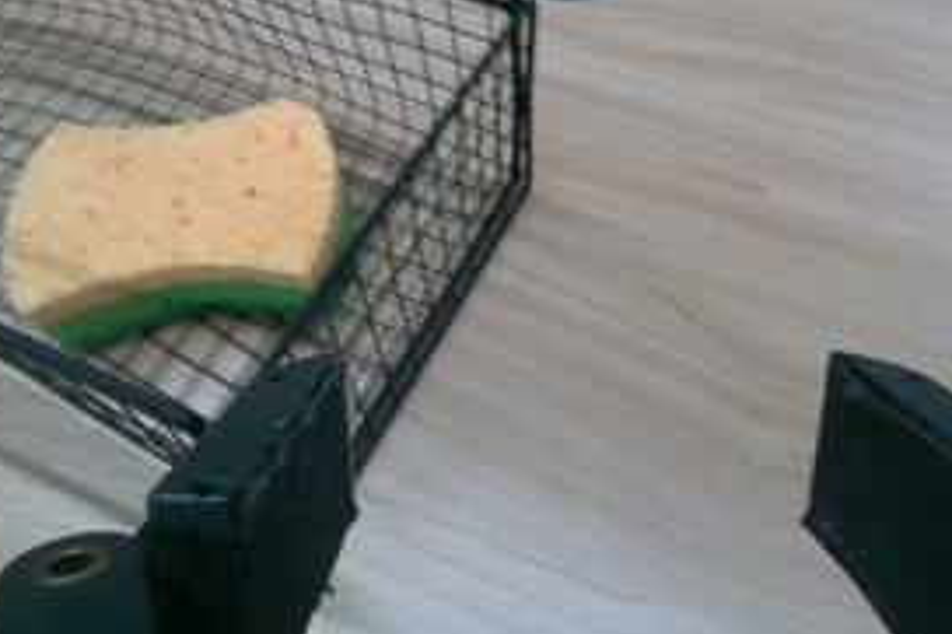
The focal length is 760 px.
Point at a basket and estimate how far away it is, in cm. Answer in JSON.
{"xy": [106, 29], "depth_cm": 31.7}
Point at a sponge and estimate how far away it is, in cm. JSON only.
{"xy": [173, 222], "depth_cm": 22.9}
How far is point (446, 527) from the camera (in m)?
0.210
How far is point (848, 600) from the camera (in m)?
0.198
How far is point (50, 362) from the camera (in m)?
0.146
